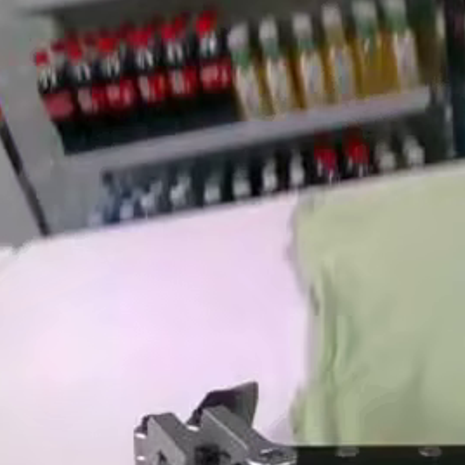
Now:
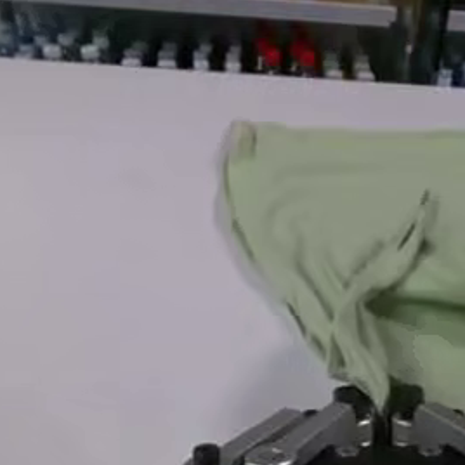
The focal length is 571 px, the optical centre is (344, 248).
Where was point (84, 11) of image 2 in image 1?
[167, 162]
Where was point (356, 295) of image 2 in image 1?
[411, 360]
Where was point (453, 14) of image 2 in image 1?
out of view
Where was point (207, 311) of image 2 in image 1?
[306, 393]
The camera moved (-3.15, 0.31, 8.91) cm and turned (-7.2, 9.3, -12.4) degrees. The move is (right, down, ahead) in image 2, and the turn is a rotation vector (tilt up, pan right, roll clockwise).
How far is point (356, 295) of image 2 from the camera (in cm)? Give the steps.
In image 1: (411, 360)
Lens distortion: small
Without the rotation = (411, 360) rotated by (7.2, -9.3, 12.4) degrees = (301, 289)
Disparity in x = 301 - 356 = -55 px
Pixels from centre = 301 - 344 = -43 px
Depth = (focal length * move right - pixels from centre * move ahead) / disparity = (571 * (-3.15) - (-43) * 8.91) / (-55) = (-1798.65 - (-383.13)) / (-55) = -1415.52 / (-55) = 25.7 cm
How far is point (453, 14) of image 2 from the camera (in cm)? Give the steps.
In image 1: out of view, so can't triangulate
Estimated depth: about 116.7 cm
